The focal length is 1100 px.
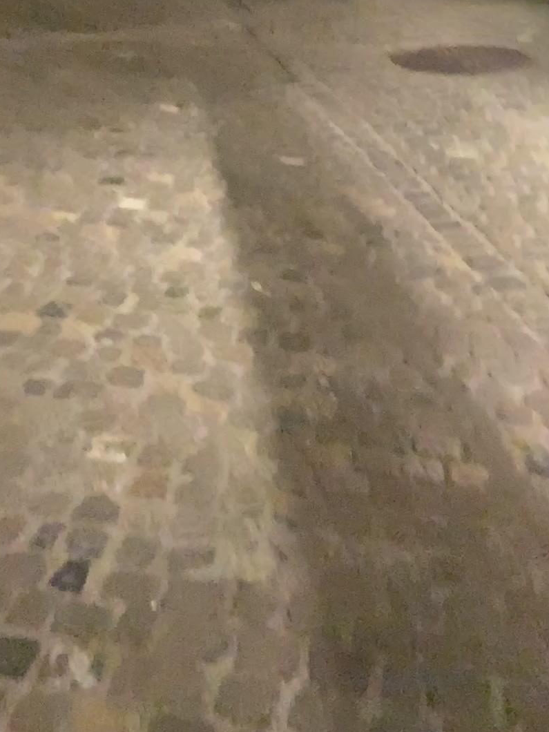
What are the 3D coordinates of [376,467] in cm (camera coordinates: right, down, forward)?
(21, 21, 233)

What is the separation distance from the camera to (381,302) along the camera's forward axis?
10.2 feet

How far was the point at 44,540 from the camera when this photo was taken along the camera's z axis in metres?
2.03

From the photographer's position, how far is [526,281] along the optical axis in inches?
130

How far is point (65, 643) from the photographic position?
1786 mm

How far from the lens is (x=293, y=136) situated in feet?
14.8

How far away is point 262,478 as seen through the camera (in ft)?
7.44

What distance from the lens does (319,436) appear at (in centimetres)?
244

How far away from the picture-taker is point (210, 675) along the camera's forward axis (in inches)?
68.7

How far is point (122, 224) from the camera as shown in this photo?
354 centimetres

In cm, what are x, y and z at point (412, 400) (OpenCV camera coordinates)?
(32, 8, 261)

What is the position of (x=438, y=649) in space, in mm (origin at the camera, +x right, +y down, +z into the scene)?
(260, 449, 1839)

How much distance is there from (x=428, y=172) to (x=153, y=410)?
6.77ft

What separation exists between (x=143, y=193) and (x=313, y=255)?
2.50 ft
